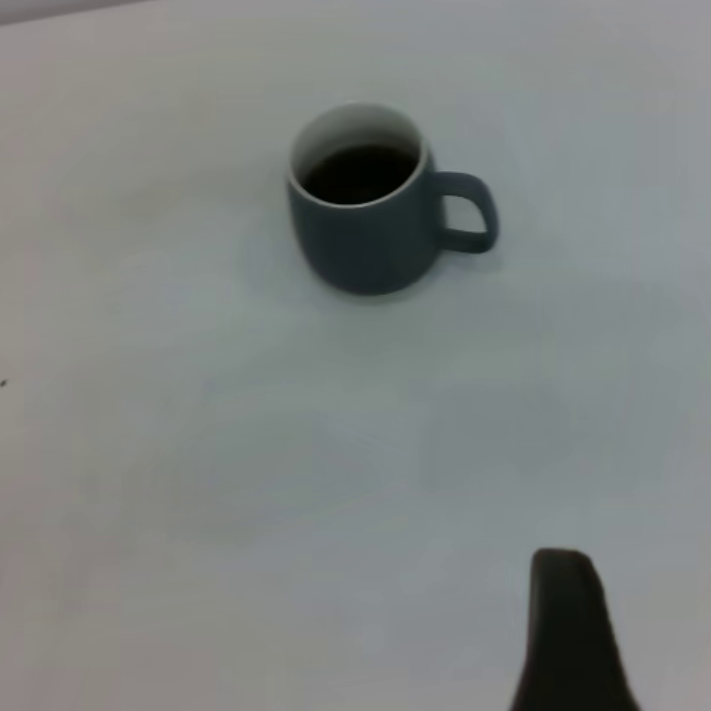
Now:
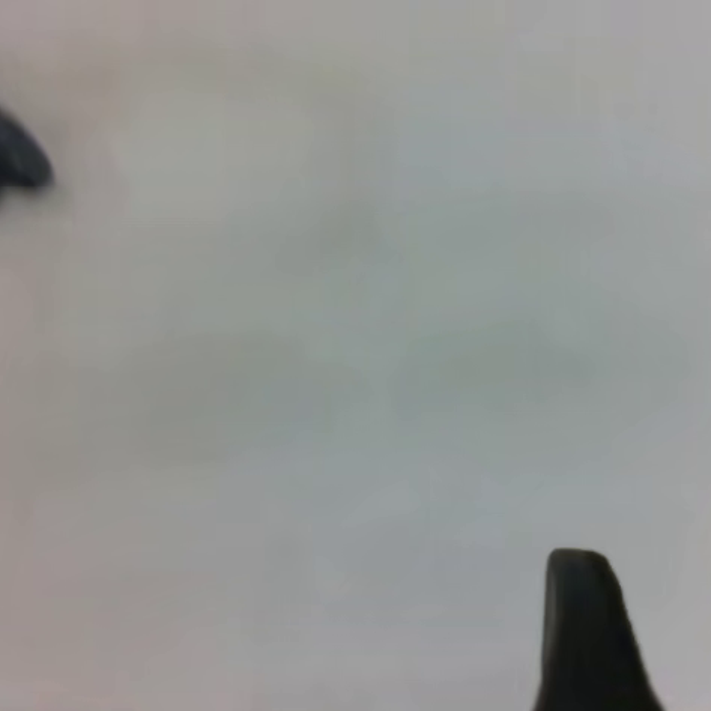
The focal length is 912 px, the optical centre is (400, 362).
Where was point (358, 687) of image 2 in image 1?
out of view
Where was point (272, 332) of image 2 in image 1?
[301, 415]
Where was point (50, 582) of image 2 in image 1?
[100, 671]
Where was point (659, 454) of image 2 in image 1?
[685, 506]
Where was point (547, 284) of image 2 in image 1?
[562, 350]
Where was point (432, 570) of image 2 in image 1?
[470, 636]
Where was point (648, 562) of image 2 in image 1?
[685, 614]
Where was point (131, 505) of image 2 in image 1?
[175, 591]
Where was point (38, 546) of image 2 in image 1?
[87, 636]
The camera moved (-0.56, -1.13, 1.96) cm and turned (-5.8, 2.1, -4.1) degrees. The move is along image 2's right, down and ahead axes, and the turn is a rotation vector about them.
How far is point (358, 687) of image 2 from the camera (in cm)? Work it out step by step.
In image 1: out of view, so can't triangulate
Depth: about 43.3 cm
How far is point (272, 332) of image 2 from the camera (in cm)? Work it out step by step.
In image 1: (301, 415)
Lens distortion: small
Corrected for the turn = (301, 415) rotated by (5.8, -2.1, 4.1) degrees = (267, 314)
Parallax in y = 314 - 332 = -18 px
Pixels from centre = 314 - 362 = -48 px
Depth = (focal length * move down - pixels from centre * move ahead) / parallax = (912 * (-1.13) - (-48) * 1.96) / (-18) = (-1030.56 - (-94.08)) / (-18) = -936.48 / (-18) = 52.0 cm
